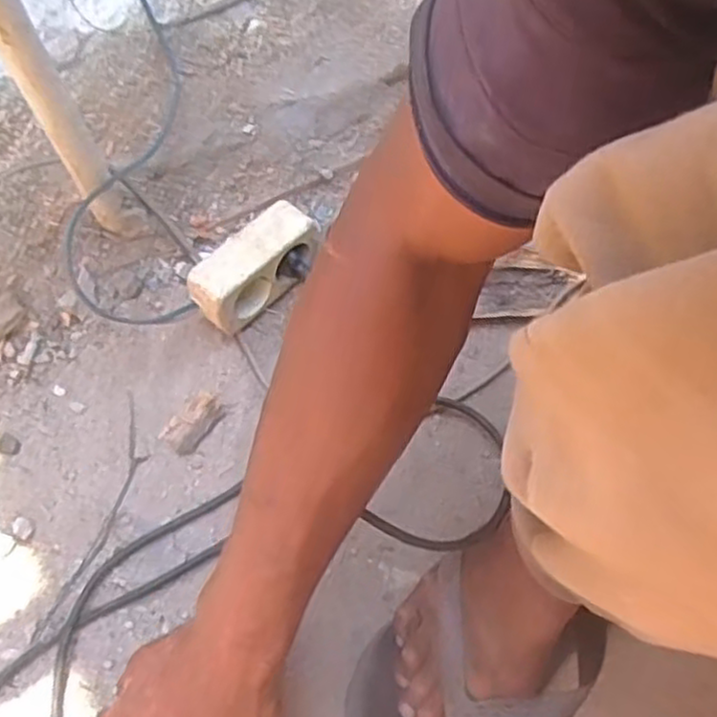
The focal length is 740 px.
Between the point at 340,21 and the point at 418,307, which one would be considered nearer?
the point at 418,307

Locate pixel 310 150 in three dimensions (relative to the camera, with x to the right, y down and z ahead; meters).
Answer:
(-0.041, -0.177, 0.627)

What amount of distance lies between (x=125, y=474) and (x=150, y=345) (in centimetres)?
10.3

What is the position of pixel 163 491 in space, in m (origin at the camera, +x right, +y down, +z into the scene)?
(-0.144, 0.098, 0.544)

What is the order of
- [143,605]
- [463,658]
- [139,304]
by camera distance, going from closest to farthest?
[463,658] → [143,605] → [139,304]

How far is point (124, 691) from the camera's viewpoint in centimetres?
41.6

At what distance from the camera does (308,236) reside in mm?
582

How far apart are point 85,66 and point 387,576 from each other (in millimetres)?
466

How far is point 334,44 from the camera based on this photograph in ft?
2.076

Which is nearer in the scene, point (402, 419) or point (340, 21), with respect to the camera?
point (402, 419)

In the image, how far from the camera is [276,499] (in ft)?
1.166

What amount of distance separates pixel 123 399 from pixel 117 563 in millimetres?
124

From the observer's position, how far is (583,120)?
195mm

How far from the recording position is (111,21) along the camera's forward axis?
2.005 feet

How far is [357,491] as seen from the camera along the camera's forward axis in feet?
1.182

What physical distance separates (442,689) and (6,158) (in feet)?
1.675

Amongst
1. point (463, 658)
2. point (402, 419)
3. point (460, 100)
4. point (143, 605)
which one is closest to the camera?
point (460, 100)

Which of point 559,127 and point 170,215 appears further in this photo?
point 170,215

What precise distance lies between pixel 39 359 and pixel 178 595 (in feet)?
0.697

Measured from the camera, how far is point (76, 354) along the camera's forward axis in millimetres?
578

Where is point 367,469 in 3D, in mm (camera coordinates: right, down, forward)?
(4, 54, 359)

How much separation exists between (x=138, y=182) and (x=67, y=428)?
205 millimetres

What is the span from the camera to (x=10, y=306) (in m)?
0.567
